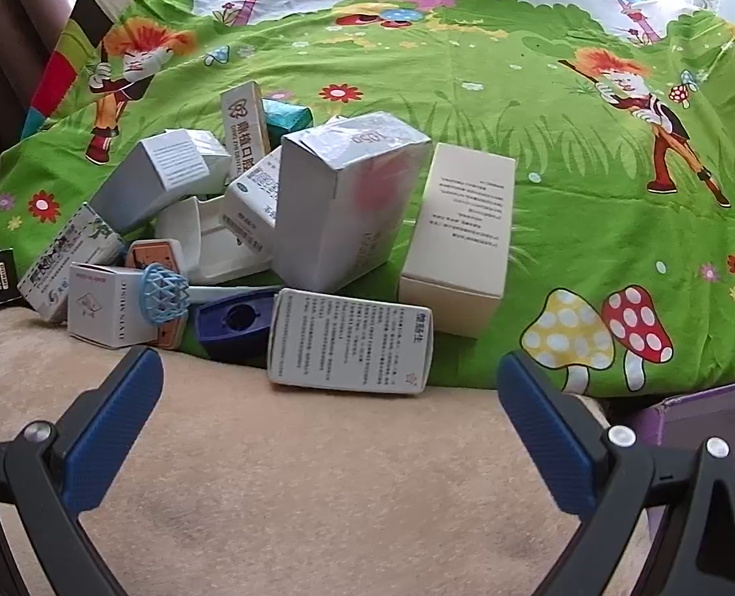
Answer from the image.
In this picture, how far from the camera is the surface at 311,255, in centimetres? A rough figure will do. 19 centimeters
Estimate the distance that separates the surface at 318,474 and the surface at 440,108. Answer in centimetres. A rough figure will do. 30 centimeters
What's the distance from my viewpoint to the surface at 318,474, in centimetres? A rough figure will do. 12 centimeters
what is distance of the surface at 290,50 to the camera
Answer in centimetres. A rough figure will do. 38 centimeters
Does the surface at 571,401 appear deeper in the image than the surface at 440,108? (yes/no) no
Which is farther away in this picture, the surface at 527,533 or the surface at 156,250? the surface at 156,250
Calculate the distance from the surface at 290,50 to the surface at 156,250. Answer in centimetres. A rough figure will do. 30 centimeters
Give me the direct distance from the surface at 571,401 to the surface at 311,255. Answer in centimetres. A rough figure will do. 13 centimeters
